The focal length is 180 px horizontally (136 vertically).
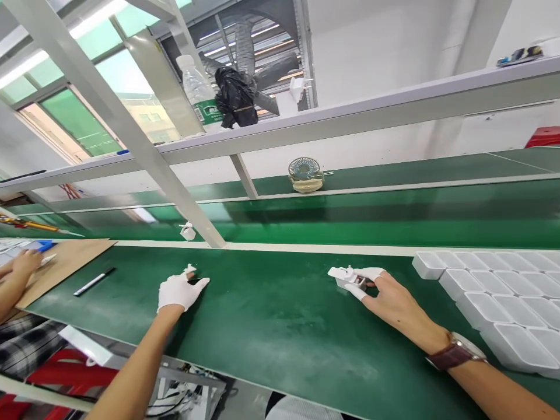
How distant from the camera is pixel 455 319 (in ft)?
1.19

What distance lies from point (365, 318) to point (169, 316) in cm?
40.5

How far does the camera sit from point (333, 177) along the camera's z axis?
102.27 inches

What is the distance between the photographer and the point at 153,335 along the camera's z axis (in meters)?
0.34

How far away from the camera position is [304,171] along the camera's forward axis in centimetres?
94.1

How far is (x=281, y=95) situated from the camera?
375 millimetres

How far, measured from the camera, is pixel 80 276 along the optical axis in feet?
2.21

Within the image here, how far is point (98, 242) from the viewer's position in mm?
920

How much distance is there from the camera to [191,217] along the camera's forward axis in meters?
0.54

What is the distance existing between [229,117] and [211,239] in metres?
0.48

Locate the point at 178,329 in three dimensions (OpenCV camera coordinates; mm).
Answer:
(-237, 371, 400)

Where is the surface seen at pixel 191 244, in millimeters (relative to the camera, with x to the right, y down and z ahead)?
(-363, 189, 710)

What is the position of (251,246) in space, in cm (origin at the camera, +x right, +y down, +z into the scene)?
(-9.9, 16.7, 62.0)

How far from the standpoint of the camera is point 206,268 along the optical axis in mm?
581
